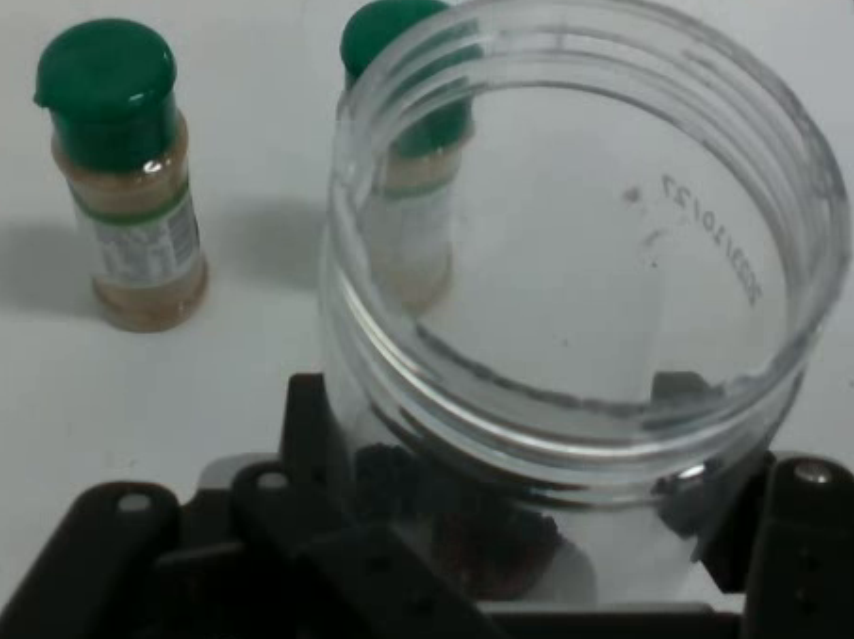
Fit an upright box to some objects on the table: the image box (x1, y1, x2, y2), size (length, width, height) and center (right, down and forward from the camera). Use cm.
- green-capped spice bottle: [34, 19, 207, 332], [3.5, 3.4, 10.2], [-8.7, -3.6, 33.0] cm

